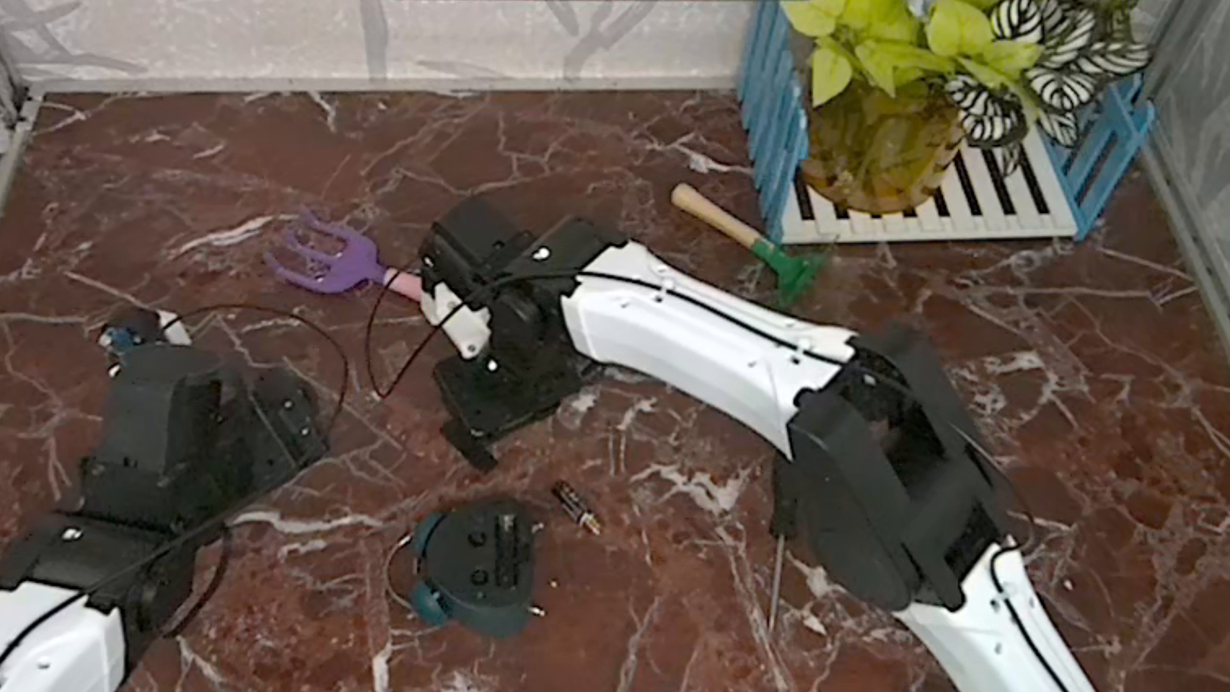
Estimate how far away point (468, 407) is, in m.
0.880
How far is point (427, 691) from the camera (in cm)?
85.5
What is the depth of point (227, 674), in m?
0.863
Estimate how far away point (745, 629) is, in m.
0.882
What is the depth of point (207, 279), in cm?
108.8
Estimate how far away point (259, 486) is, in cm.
76.6
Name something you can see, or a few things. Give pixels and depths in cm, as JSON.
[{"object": "green wooden mini rake", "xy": [790, 272], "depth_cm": 108.8}]
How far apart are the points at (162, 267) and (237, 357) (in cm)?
12.6
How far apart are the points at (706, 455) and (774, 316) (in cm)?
34.3
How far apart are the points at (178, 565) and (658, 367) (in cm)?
28.3
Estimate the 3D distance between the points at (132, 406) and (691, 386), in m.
0.305
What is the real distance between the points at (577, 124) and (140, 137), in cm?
43.6
